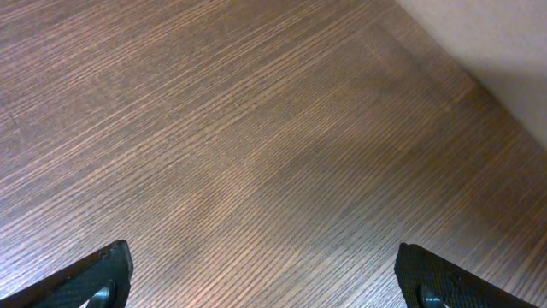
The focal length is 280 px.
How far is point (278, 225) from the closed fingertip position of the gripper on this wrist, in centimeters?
10.3

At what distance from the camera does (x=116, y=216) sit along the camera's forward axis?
183mm

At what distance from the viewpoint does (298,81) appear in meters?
0.230

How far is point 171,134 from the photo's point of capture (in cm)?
20.3

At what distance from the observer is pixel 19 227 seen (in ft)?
0.570

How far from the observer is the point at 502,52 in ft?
0.741

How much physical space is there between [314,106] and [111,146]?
155 millimetres

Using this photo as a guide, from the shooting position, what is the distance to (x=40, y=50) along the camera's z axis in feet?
0.680

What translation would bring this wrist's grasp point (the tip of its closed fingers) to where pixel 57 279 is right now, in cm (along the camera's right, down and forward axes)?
(-4.9, -0.6, -3.1)

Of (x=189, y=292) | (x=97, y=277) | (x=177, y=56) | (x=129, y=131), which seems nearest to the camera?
(x=97, y=277)

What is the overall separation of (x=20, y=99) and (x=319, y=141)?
0.219 metres

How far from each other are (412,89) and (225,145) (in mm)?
171

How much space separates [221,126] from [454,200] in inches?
7.58

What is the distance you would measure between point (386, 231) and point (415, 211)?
30 mm

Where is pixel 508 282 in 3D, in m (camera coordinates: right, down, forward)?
(0.178, 0.098, 0.207)

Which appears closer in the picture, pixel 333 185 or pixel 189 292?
pixel 189 292

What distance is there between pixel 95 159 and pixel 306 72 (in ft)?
0.569

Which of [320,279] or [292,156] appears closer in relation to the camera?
[320,279]

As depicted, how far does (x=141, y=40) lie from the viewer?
0.221 m

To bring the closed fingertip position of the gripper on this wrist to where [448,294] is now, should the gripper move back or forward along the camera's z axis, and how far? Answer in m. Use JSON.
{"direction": "back", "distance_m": 0.023}

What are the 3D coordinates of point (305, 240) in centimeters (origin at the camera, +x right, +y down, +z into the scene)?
(2.4, 6.2, 19.5)

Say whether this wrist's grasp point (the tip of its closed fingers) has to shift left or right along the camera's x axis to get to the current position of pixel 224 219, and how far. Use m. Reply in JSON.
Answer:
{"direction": "left", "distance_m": 0.032}

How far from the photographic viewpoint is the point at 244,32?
23.6cm

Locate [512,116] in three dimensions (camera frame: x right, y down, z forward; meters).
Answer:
(0.219, -0.033, 0.249)

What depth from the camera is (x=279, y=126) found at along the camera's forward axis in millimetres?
217

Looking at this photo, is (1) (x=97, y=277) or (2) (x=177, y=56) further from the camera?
(2) (x=177, y=56)

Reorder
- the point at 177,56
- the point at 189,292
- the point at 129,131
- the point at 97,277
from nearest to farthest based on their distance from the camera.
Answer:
the point at 97,277 → the point at 189,292 → the point at 129,131 → the point at 177,56
